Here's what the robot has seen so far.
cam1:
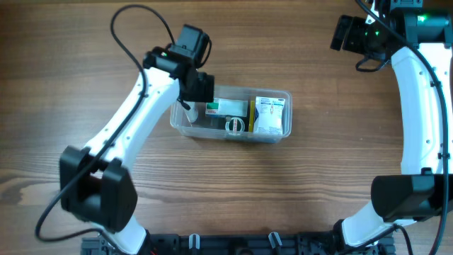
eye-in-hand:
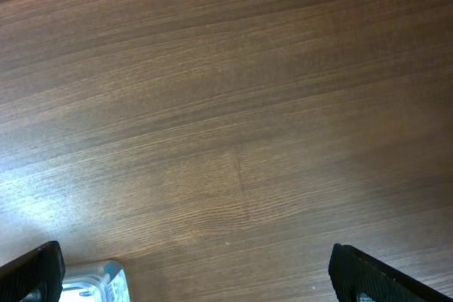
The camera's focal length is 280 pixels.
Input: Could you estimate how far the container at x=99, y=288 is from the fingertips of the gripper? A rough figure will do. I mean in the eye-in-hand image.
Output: 9 inches
